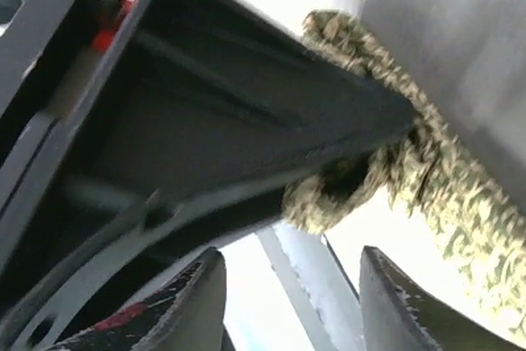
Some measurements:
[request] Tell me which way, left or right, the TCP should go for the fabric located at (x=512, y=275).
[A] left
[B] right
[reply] [B]
